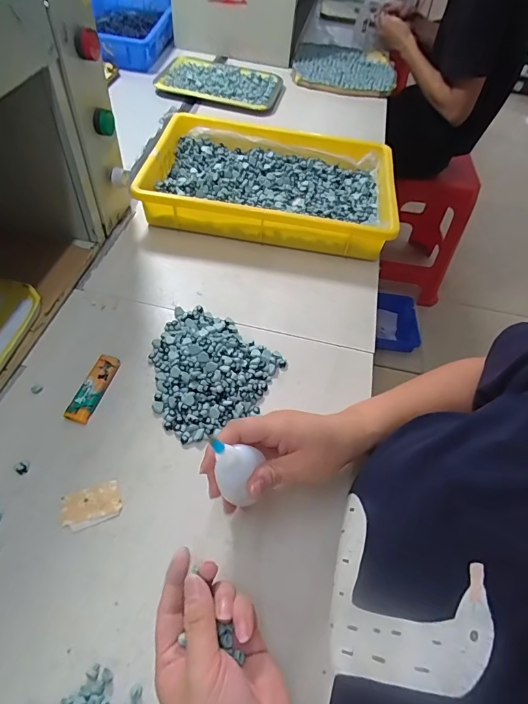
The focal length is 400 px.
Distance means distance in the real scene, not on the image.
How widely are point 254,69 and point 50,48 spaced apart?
69.8cm

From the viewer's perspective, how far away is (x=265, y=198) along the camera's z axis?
64.7 cm

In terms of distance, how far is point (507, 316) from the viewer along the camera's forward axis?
1.764 meters

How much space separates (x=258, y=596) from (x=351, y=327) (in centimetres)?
31.1

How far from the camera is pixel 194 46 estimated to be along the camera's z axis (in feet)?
3.380

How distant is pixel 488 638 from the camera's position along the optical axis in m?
0.197

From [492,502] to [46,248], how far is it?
578 mm

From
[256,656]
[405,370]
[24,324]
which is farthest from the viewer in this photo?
[405,370]

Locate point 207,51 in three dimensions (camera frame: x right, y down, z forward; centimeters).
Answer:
(-14.6, -77.8, 103.8)

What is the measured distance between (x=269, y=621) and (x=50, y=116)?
20.76 inches

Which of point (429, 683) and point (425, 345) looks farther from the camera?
point (425, 345)

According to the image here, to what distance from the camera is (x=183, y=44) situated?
1.025 m

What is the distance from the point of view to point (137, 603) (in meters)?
0.320

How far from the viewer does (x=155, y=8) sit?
3.708 ft

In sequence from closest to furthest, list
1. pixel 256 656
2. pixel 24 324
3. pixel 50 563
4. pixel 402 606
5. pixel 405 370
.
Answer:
pixel 402 606
pixel 256 656
pixel 50 563
pixel 24 324
pixel 405 370

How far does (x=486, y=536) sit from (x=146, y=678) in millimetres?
258

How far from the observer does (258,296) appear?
1.690 ft

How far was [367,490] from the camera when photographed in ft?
1.019

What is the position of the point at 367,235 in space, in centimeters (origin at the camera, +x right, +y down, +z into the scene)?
(14.1, -15.9, 54.7)

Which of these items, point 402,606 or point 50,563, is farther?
point 50,563

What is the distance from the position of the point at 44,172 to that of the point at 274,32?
834 mm

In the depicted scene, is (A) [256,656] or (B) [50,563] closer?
(A) [256,656]

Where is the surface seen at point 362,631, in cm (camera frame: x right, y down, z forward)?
(6.2, 17.5, 25.2)
